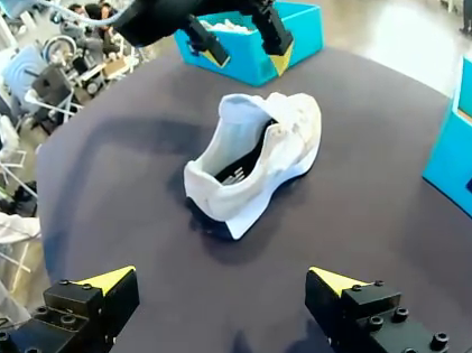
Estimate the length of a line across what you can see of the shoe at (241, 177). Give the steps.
Physical span ~ 23.5 cm
Opposite edges: (212, 233), (286, 96)
Apparent span = sqrt((286 - 212)**2 + (233 - 96)**2) = 156 px
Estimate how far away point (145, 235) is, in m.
0.37
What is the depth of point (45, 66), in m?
2.05
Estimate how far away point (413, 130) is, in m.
0.35
